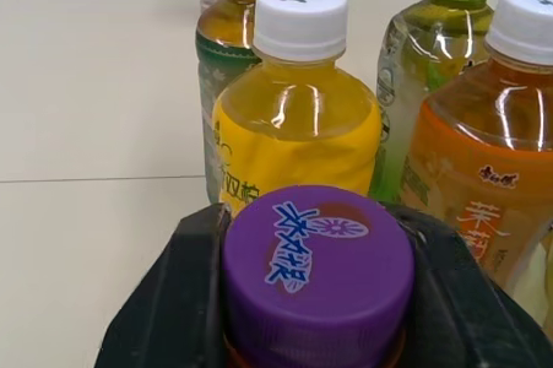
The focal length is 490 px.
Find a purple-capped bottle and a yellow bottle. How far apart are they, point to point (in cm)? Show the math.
Purple-capped bottle: at (320, 260), depth ≈ 7.2 cm
Yellow bottle: at (296, 122), depth ≈ 15.6 cm
Offset in the image plane ≈ 2.9 cm
Depth offset = 15.6 - 7.2 = 8.4 cm
Straight-line distance = √(offset in the image plane² + depth offset²) = √(2.9² + 8.4²) = 8.9 cm
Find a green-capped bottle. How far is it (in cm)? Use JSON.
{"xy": [434, 37], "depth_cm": 21.4}
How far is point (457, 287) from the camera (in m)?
0.065
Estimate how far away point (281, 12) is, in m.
0.145
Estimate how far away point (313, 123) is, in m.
0.156
